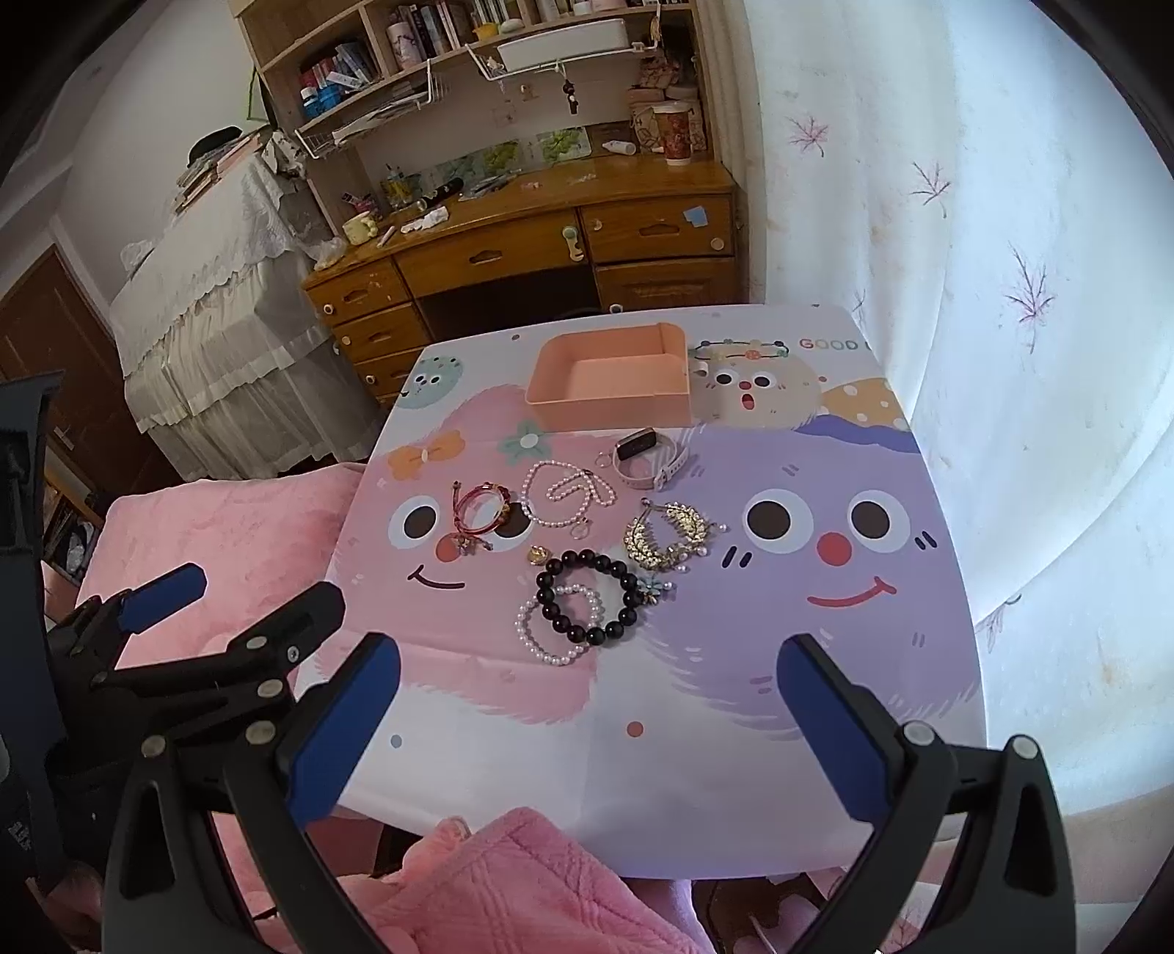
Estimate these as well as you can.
* **true width of the pink jewelry box near (605,379) (inches):** 7.3
